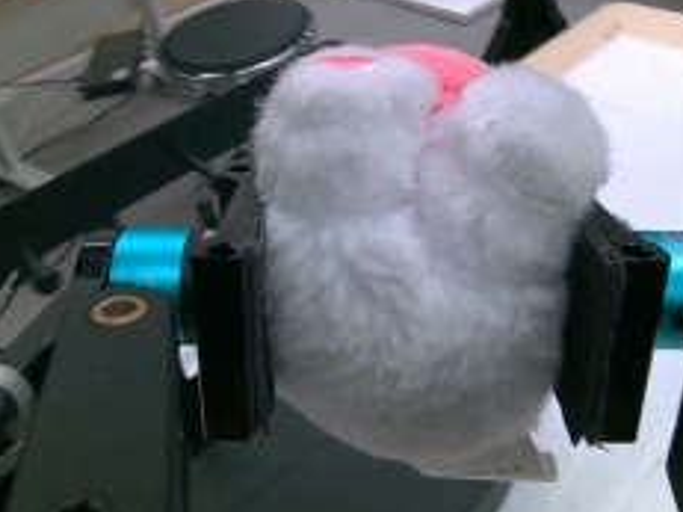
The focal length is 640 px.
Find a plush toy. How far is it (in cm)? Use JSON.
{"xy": [418, 261], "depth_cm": 8.0}
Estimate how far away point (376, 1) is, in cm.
243.5
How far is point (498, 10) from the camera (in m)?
2.209
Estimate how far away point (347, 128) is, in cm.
8.1
